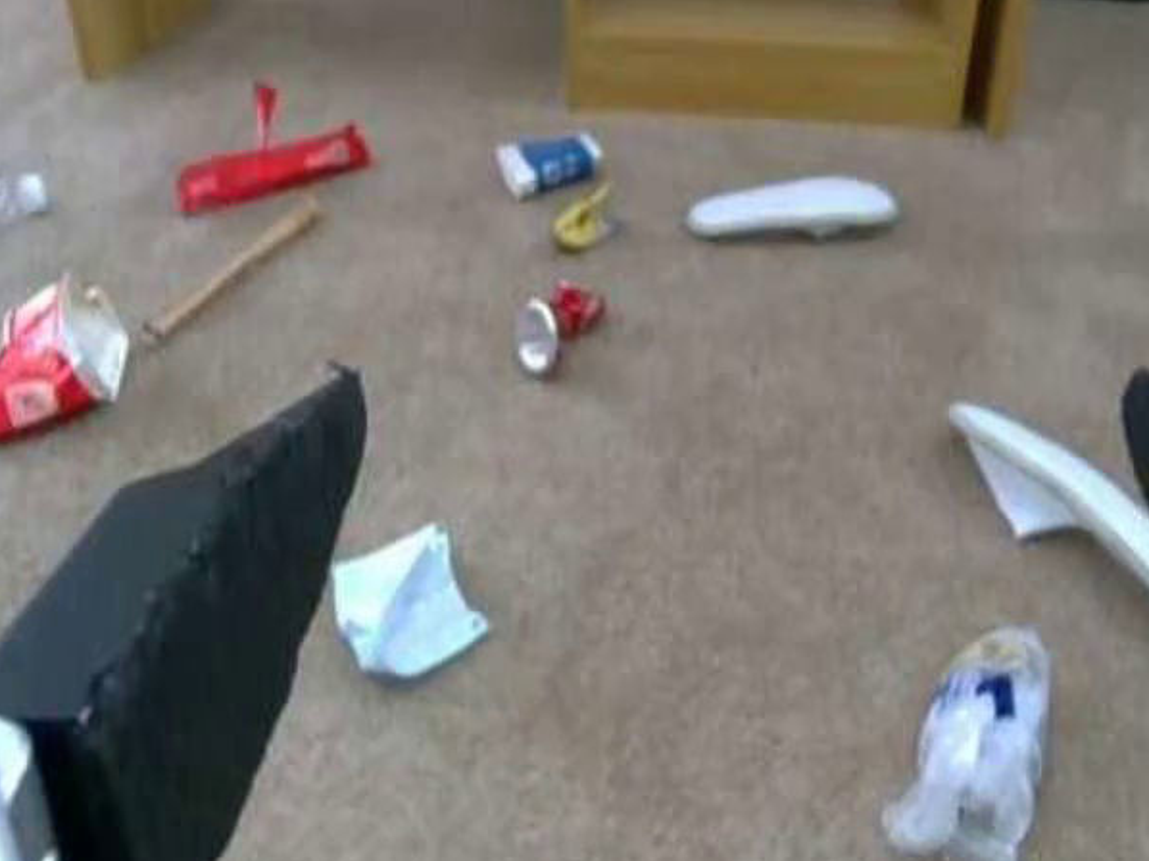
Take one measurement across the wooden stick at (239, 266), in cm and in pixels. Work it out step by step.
Physical size ≈ 23.7 cm
Edges: (144, 338), (319, 206)
Apparent size = sqrt((319 - 144)^2 + (338 - 206)^2) = 219 px
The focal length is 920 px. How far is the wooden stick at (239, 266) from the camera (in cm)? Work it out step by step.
Depth = focal length * physical size / apparent size = 920 * 23.7 / 219 = 99.6 cm
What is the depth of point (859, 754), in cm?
60.9
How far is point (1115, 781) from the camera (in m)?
0.60
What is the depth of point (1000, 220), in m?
1.15
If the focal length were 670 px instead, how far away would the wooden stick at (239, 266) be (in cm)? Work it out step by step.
Depth = focal length * physical size / apparent size = 670 * 23.7 / 219 = 72.5 cm
